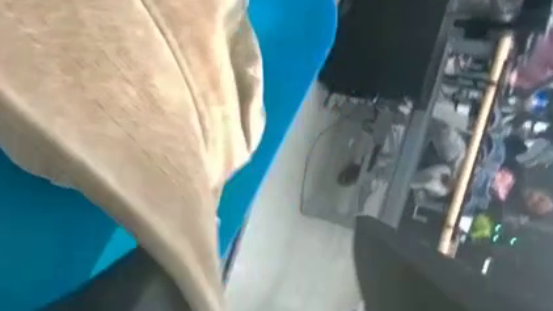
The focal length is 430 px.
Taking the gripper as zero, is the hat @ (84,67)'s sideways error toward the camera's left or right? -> left
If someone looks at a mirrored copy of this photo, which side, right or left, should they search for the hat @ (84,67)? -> right
